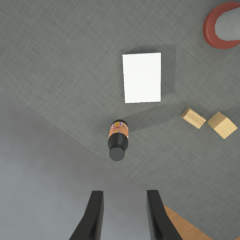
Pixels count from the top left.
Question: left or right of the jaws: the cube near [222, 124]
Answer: right

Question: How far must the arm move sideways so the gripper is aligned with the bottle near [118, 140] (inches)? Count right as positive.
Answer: -0.5

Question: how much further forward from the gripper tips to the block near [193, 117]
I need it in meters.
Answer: 0.288

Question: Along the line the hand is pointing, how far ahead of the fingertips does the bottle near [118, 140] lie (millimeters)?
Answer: 213

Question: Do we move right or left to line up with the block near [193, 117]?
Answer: right

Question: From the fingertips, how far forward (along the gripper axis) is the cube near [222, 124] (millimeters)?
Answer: 266

